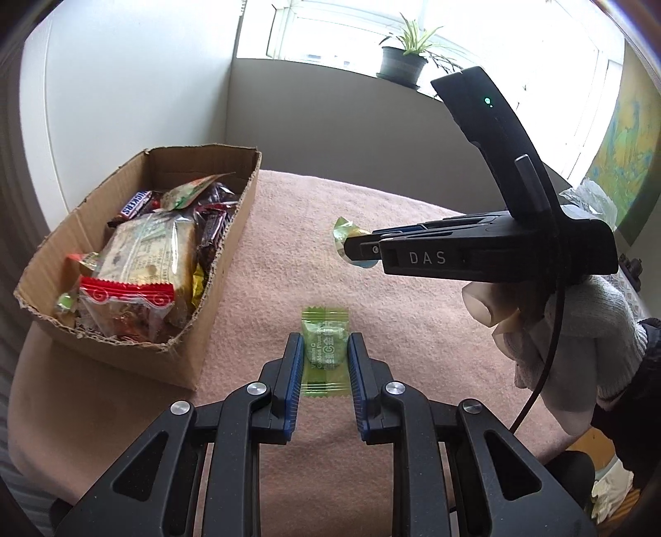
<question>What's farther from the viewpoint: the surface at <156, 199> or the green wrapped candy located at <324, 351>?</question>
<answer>the surface at <156, 199></answer>
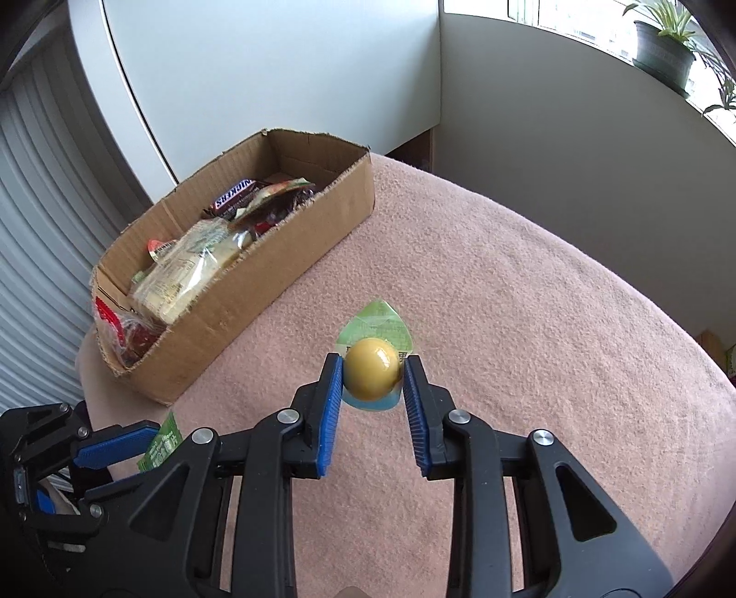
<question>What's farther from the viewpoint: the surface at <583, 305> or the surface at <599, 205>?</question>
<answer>the surface at <599, 205></answer>
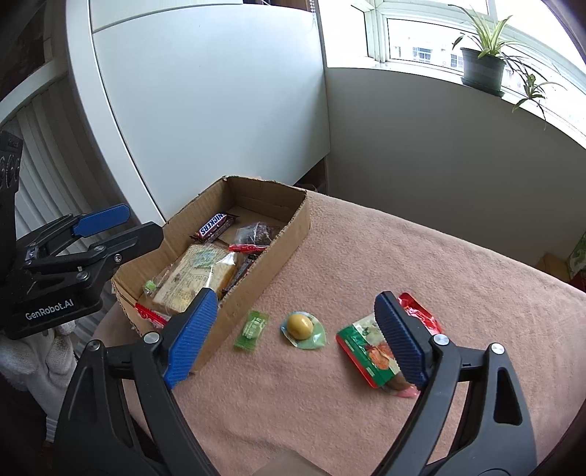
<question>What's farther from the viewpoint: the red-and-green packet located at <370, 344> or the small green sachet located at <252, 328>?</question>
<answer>the small green sachet</answer>
